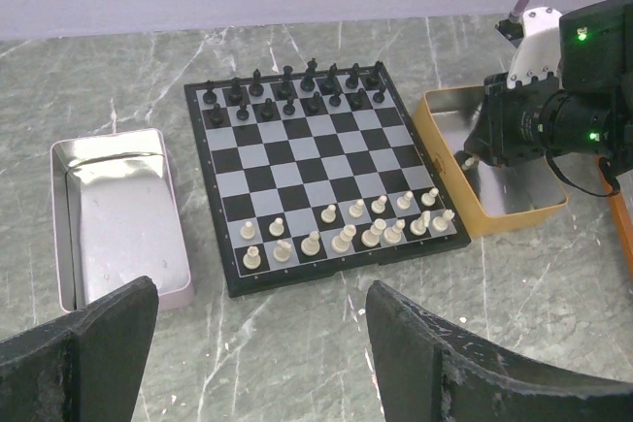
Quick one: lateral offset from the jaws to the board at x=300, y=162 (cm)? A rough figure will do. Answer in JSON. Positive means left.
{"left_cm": -3}
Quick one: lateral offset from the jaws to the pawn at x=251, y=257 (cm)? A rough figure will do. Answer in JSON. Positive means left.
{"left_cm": 2}
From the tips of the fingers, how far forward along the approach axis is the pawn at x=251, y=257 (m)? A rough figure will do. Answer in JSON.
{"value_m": 0.17}
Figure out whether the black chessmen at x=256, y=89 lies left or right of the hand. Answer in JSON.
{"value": "left"}
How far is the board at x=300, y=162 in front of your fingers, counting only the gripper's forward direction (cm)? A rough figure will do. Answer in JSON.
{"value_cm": 30}
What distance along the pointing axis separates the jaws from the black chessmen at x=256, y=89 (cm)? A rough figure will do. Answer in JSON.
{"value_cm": 40}
